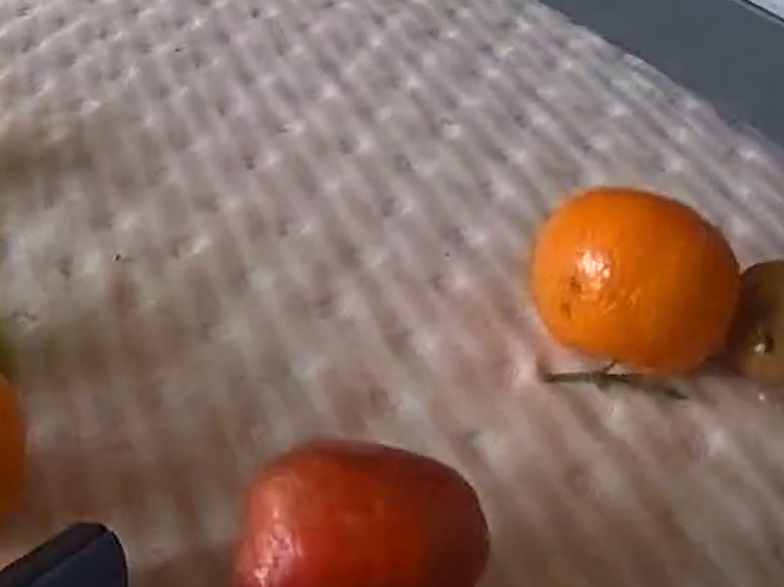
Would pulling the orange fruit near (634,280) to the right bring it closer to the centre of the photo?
no
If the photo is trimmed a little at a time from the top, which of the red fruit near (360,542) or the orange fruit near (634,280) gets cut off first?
the orange fruit
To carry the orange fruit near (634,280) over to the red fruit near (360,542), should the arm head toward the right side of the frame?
no
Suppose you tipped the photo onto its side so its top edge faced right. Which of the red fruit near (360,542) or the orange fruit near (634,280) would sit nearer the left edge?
the red fruit
